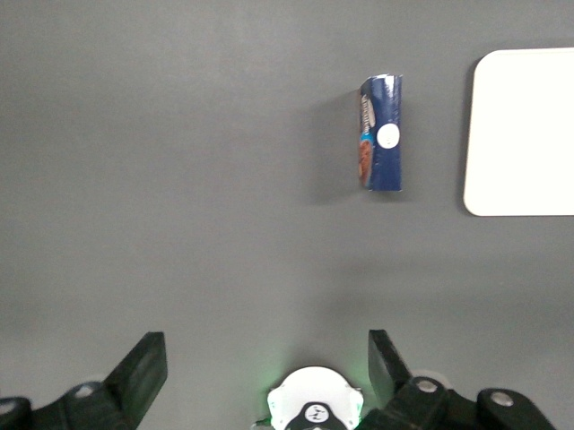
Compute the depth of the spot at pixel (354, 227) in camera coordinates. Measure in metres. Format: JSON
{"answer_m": 0.590}
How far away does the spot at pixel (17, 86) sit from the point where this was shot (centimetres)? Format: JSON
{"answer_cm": 54.3}
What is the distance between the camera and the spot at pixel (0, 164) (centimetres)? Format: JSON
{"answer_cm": 58.1}
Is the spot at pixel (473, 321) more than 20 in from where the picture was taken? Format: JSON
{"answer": true}
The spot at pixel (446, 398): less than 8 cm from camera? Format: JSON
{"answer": false}
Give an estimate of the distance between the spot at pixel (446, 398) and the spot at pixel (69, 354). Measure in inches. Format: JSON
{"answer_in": 30.7}
